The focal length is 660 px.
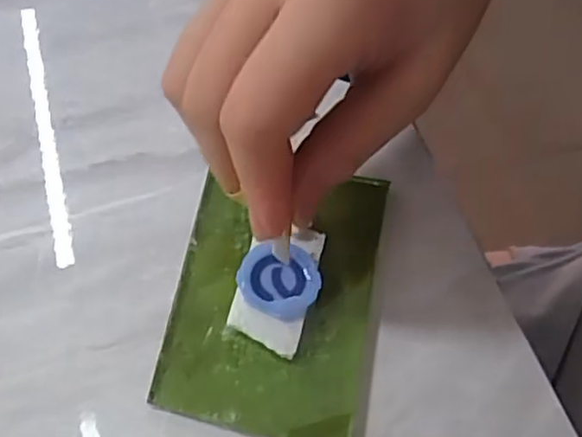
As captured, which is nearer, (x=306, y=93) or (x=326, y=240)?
(x=306, y=93)

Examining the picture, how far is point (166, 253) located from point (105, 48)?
0.108m

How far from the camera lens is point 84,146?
0.838ft

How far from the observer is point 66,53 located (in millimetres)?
278

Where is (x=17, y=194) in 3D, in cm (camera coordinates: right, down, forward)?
(-10.4, -0.9, 24.2)

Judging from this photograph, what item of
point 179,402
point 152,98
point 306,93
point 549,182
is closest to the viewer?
point 306,93

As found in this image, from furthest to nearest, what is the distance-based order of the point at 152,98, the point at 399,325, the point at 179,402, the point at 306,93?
the point at 152,98
the point at 399,325
the point at 179,402
the point at 306,93

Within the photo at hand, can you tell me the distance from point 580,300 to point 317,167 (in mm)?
279

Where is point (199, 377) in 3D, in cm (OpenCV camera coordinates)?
(-2.9, 5.1, 20.7)

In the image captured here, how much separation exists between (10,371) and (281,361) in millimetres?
88

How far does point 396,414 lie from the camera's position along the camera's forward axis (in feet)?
0.696

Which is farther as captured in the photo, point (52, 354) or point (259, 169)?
point (52, 354)

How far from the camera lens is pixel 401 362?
221mm

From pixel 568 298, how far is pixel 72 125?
12.04 inches

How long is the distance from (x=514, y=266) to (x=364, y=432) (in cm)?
24.9

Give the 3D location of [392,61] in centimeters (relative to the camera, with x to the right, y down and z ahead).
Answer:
(2.8, -4.3, 18.4)

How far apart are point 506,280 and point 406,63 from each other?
26.3cm

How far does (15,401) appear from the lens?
0.661 ft

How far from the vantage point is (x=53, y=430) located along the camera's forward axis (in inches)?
7.80

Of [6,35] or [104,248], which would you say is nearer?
[104,248]

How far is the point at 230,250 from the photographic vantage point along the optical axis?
23.1 cm

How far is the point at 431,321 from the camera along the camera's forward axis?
0.749 ft

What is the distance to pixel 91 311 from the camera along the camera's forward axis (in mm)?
219
